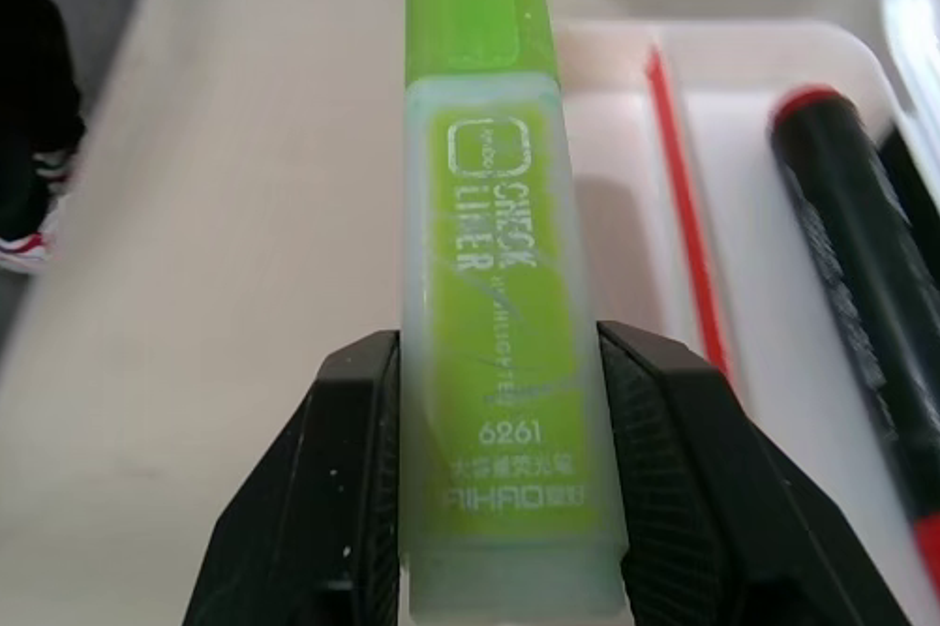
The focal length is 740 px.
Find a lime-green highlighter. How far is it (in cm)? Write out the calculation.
Position in the image: (503, 293)
Endpoints: (404, 283), (586, 283)
Apparent span = 586 - 404 = 182 px
Real span: about 2.3 cm
Distance = focal length * real span / apparent span = 740 * 2.3 / 182 = 9.4 cm
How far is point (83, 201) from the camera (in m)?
0.174
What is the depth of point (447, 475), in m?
0.081
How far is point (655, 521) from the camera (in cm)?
7.1
